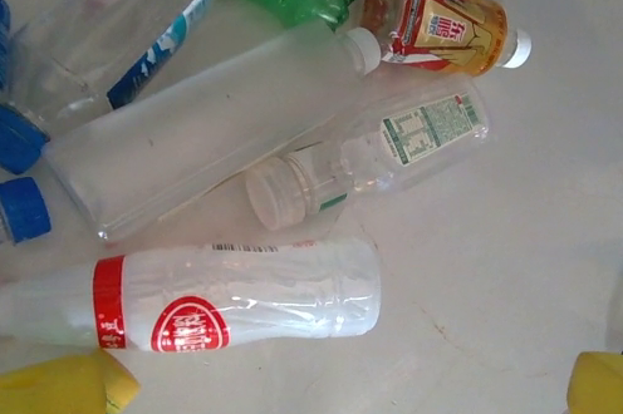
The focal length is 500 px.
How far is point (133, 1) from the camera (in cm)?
25.6
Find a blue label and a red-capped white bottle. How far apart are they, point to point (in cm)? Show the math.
Blue label: pixel (143, 70), depth: about 25.8 cm
Red-capped white bottle: pixel (216, 296), depth: about 23.6 cm
Gap in the image plane: about 12.2 cm
Depth gap = 25.8 - 23.6 = 2.2 cm
Total distance = sqrt(gap in the image plane^2 + depth gap^2) = sqrt(12.2^2 + 2.2^2) = 12.4 cm
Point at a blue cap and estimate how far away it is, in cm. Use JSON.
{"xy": [1, 133], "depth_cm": 22.6}
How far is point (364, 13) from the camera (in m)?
0.327
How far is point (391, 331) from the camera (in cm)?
33.1
